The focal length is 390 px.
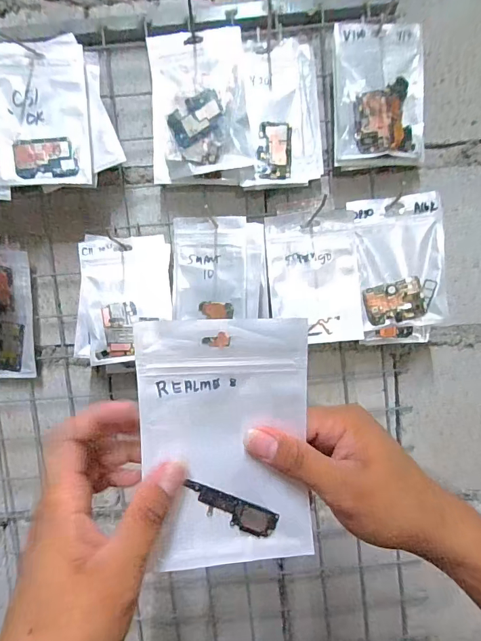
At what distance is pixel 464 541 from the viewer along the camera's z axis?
23.1 centimetres

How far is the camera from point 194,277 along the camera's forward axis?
44.5 cm

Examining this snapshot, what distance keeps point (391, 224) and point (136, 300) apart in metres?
0.320

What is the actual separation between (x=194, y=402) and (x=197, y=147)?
0.318 m

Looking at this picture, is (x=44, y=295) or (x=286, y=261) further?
(x=44, y=295)

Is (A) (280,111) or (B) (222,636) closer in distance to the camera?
(A) (280,111)

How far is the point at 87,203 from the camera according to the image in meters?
0.514

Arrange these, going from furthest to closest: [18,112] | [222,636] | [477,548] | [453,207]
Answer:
[222,636] > [453,207] > [18,112] > [477,548]

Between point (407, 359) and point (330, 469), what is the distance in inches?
13.99

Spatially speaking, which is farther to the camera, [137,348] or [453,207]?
[453,207]

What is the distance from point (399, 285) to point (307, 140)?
0.673 feet

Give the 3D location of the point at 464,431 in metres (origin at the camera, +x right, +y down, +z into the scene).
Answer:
(0.312, 0.154, 0.545)

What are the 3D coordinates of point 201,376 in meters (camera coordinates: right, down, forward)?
(-0.024, 0.035, 0.245)

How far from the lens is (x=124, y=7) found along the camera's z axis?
50.4cm

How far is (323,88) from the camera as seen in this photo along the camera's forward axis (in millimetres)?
493

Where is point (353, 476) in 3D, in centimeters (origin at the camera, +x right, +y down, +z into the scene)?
(6.7, 9.2, 23.0)

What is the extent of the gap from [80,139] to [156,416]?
0.361m

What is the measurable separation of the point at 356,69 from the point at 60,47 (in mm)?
336

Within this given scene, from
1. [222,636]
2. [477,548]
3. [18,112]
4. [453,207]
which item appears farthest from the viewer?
[222,636]

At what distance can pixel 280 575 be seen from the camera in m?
0.567

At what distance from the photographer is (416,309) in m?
0.461

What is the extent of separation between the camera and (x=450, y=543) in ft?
0.757

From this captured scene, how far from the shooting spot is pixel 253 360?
0.800 ft
